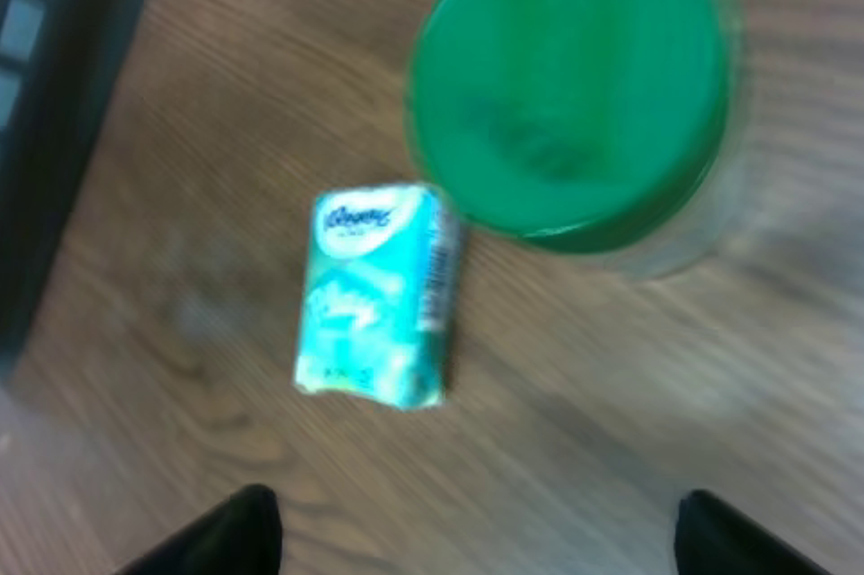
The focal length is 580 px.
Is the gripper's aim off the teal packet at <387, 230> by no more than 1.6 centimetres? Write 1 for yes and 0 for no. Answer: 0
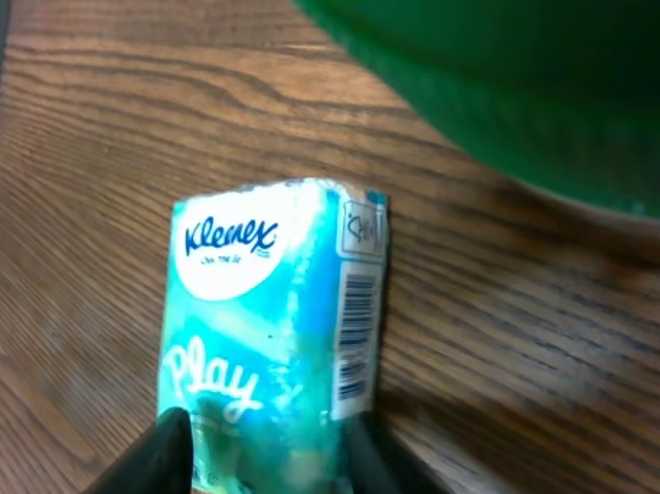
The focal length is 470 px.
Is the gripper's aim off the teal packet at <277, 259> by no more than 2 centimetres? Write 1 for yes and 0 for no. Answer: 0
